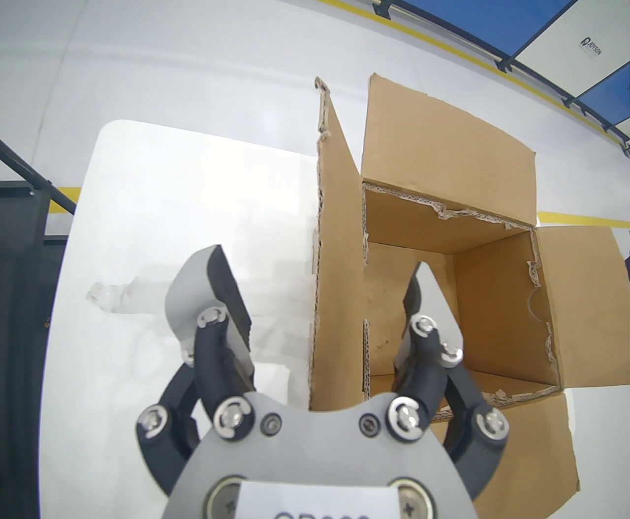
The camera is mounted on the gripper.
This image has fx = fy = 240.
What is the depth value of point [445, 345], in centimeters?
Point [445, 345] is at a depth of 8.4 centimeters.
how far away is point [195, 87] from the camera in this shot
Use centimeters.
Point [195, 87] appears at a camera distance of 104.3 centimeters.
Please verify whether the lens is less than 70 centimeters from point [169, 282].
yes
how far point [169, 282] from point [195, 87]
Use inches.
The vector from point [169, 282] to point [195, 87] has a length of 46.1 inches.
